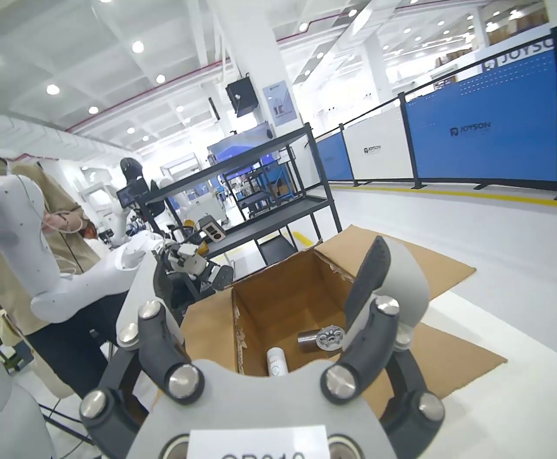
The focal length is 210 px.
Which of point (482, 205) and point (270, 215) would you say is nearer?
point (270, 215)

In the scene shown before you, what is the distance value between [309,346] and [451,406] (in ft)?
0.778

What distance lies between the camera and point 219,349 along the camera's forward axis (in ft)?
1.058

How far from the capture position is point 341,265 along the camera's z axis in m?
0.393

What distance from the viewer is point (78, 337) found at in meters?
0.707

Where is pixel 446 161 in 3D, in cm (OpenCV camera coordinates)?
(195.7, -78.8, 225.9)

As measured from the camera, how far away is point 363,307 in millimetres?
77

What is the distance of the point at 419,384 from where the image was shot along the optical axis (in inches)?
2.68

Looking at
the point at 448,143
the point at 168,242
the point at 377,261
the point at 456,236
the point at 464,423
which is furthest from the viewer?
the point at 448,143

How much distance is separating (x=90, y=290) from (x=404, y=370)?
690 millimetres

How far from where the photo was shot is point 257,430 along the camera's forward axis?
0.150 feet

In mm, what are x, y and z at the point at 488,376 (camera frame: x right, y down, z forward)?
(311, 209, 274)

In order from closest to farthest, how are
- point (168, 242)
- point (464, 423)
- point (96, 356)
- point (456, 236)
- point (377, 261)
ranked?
point (377, 261) < point (464, 423) < point (168, 242) < point (96, 356) < point (456, 236)

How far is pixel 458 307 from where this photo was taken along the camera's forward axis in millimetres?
385

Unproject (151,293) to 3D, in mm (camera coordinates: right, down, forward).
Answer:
(-53, 27, 89)

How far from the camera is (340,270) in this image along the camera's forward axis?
400 millimetres

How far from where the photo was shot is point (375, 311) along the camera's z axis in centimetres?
6.8

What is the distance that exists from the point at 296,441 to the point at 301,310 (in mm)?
542

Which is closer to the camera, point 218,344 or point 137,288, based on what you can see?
point 137,288

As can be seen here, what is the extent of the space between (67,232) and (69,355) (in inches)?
17.44

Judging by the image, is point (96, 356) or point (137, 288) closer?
point (137, 288)

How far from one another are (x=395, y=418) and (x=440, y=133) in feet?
10.001

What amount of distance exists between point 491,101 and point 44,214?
317.1 cm
